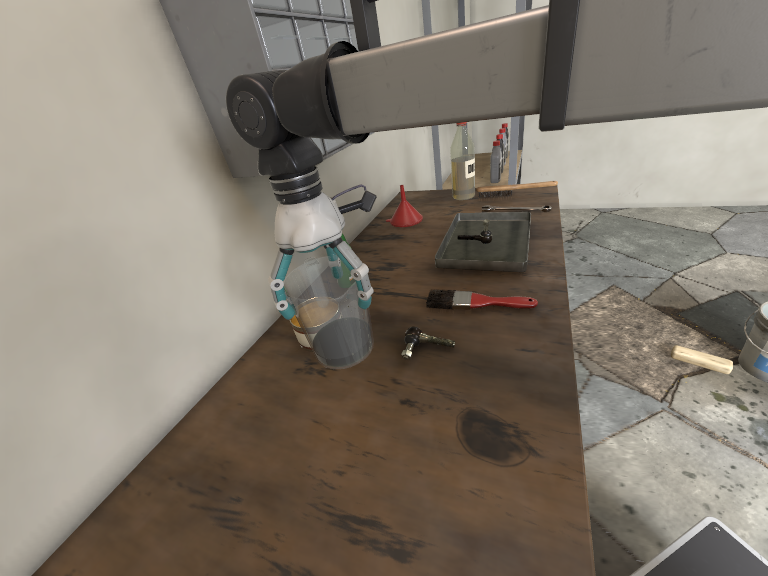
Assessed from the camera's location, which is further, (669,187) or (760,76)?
(669,187)

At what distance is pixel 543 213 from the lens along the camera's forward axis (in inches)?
39.60

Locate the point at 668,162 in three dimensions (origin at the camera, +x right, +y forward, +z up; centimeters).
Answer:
(225.0, 256.2, 99.2)

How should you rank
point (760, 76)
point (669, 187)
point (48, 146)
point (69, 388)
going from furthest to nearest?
point (669, 187) > point (69, 388) > point (48, 146) > point (760, 76)

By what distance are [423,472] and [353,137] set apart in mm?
413

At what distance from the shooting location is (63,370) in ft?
1.371

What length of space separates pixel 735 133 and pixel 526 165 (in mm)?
1379

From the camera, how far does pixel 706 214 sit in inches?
99.52

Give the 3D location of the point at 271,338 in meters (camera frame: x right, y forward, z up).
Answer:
(-0.248, 0.714, -0.111)

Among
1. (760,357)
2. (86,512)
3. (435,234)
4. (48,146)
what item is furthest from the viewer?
(760,357)

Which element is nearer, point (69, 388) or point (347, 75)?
point (347, 75)

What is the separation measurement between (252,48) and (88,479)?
0.656 m

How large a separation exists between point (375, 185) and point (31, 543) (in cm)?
114.5

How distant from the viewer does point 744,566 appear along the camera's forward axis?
0.744 metres

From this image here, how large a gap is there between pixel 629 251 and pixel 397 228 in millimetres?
2066

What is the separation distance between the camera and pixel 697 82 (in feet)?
0.590

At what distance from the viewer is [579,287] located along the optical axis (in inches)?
80.84

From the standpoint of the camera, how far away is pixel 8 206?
1.190ft

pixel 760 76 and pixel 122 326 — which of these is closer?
pixel 760 76

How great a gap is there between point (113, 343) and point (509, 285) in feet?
2.384

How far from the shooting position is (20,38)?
36.2 centimetres

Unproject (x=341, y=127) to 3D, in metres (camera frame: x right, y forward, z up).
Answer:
(-0.039, 0.298, 0.147)

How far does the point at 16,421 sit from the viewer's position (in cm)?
38.2
